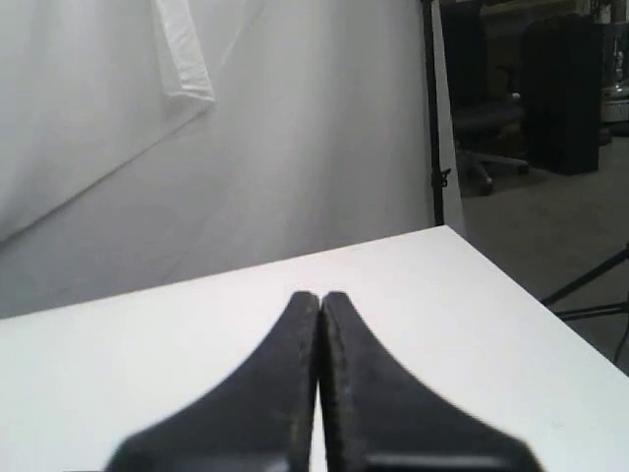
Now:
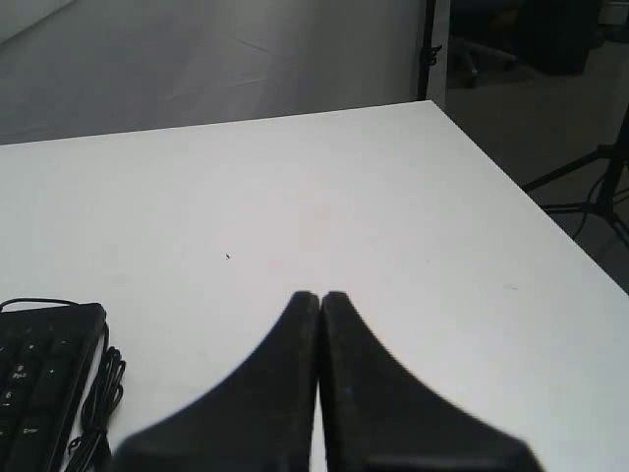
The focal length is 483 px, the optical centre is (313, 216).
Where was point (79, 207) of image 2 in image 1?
[118, 368]
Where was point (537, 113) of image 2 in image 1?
[559, 213]
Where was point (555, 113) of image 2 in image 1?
[578, 211]
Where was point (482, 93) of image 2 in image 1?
[500, 199]
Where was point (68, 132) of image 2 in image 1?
[107, 284]
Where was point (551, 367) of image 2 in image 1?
out of view
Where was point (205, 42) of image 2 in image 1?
[232, 190]
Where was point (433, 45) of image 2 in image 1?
[443, 169]
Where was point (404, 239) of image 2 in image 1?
[438, 377]
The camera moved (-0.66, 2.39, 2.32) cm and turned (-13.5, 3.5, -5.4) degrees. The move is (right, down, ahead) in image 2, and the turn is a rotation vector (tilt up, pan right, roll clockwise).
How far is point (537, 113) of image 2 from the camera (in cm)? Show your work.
Same point in image 1: (559, 213)
Lens distortion: small
Without the rotation = (559, 213) rotated by (13.5, -3.5, 5.4) degrees = (533, 121)
Shift in y = 121 − 113 = 8 px, too small to triangulate
Depth ≈ 214.0 cm
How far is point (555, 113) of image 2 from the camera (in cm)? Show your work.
Same point in image 1: (578, 211)
Lens distortion: small
Without the rotation = (578, 211) rotated by (13.5, -3.5, 5.4) degrees = (551, 121)
Shift in y = 121 − 113 = 8 px, too small to triangulate
Depth ≈ 213.5 cm
